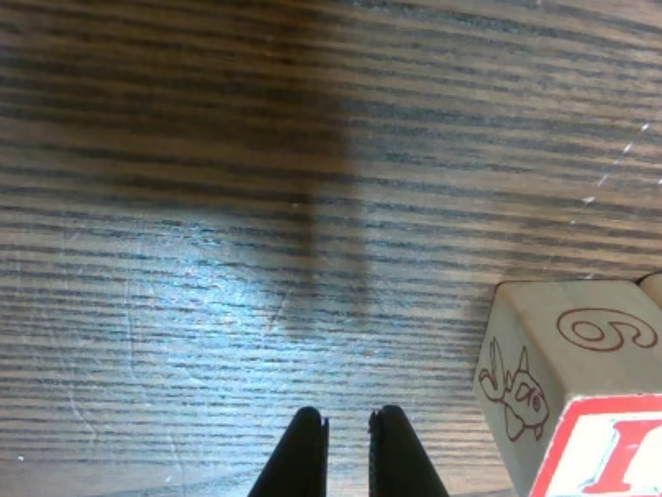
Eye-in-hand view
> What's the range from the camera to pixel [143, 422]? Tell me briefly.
It's roughly 11.6 cm from the lens.
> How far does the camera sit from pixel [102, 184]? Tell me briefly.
Around 8.7 cm.
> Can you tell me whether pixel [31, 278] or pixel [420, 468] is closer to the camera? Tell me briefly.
That's pixel [420, 468].
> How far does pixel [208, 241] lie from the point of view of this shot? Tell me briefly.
Close to 9.4 cm.
